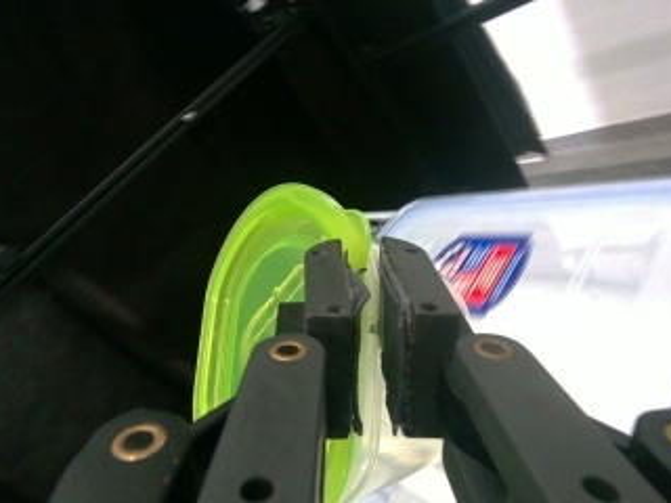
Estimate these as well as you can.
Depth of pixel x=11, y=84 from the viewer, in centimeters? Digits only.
98.8
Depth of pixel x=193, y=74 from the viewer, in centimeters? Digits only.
120.9
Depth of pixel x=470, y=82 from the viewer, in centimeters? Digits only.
129.1
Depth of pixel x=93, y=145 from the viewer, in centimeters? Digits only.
108.7
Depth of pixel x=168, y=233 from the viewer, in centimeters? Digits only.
120.0
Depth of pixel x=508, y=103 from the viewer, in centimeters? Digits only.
157.6
